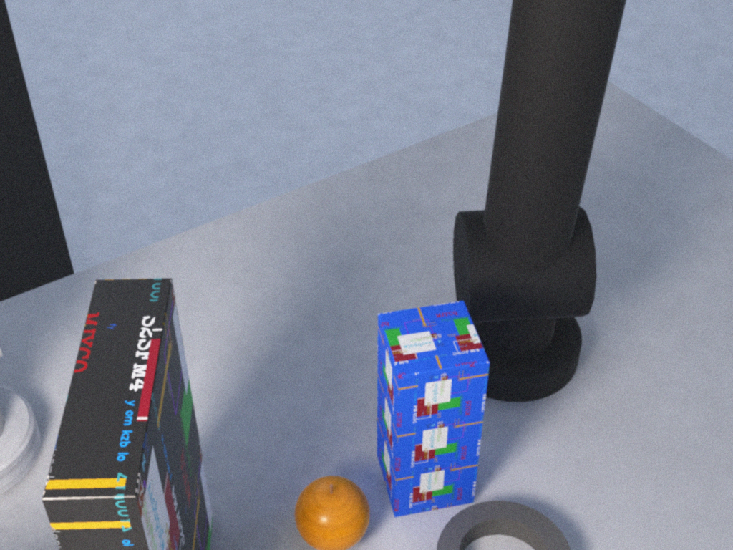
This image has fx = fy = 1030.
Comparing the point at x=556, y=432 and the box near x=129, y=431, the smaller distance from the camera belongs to the box near x=129, y=431.
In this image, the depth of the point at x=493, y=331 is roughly 0.997 m.
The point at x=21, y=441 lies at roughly 0.934 m from the camera.
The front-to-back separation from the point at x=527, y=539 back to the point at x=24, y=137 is 1.180 m.
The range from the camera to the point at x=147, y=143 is 2.929 m.
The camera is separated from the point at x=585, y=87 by 0.777 m.
